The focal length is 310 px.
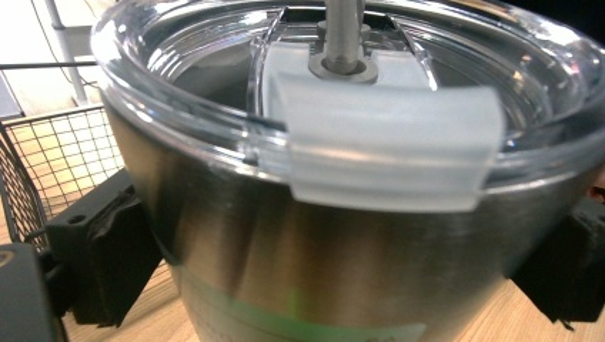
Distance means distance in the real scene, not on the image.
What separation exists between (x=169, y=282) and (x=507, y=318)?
263 millimetres

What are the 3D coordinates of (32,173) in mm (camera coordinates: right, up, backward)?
(-277, -2, -314)

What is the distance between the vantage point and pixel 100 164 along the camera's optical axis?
33.8cm

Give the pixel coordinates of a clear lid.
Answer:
[321,107]

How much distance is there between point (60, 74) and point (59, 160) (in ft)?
6.740

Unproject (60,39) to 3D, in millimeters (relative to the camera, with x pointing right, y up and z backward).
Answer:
(-1125, 615, -1428)

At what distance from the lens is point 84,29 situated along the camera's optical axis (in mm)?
1520

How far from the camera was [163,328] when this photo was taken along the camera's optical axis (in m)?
0.209

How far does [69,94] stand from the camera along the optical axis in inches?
67.14

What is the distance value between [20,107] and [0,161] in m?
1.728

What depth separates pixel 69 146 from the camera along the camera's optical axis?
14.10 inches

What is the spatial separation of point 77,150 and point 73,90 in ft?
5.783

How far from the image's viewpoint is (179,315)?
217 mm

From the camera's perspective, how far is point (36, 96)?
1.639 metres

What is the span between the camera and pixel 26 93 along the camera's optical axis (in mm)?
1656
